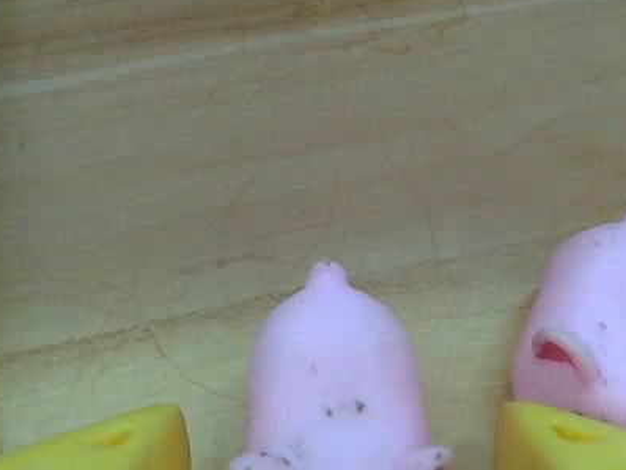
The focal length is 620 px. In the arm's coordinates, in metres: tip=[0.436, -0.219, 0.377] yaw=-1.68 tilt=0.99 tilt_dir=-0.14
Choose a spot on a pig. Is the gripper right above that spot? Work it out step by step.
Pig: at (615, 343)
Spot straight below the gripper: (341, 435)
Gap right in the picture ≈ 0.044 m
Gap up in the picture ≈ 0.014 m
Picture right, in the arm's axes = (cos(yaw), sin(yaw)) = (cos(-1.68), sin(-1.68)) = (-0.109, -0.994)
Picture up, in the arm's axes = (-sin(yaw), cos(yaw)) = (0.994, -0.109)
Move = gap right × picture right + gap up × picture up = 0.044 × (-0.109, -0.994) + 0.014 × (0.994, -0.109) = (0.009, -0.045) m
Goal = tip + move = (0.436, -0.219) + (0.009, -0.045) = (0.445, -0.264) m
Distance to move = √(0.009² + (-0.045)²) = 0.046 m
Lined up (within 0.02 m)? 0.046 ≥ 0.02, so no
